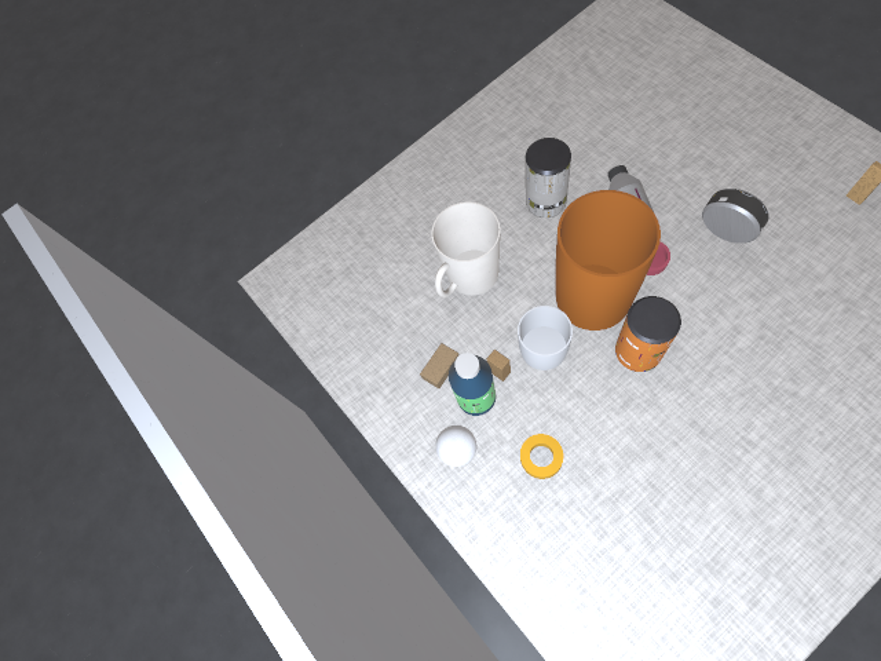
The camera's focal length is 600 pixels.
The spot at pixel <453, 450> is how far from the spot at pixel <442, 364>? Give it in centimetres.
13.7
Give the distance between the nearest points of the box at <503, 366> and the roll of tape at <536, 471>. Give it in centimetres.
9.2
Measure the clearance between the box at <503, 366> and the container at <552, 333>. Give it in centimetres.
2.4
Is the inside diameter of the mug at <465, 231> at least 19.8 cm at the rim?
no
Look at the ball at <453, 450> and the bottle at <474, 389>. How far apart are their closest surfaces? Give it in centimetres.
2.5
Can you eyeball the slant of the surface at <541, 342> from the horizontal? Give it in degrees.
0
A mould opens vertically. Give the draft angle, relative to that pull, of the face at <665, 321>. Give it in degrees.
90
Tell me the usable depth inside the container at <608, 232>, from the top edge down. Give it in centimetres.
18.4
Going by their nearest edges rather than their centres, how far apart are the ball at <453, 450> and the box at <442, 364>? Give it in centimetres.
6.6
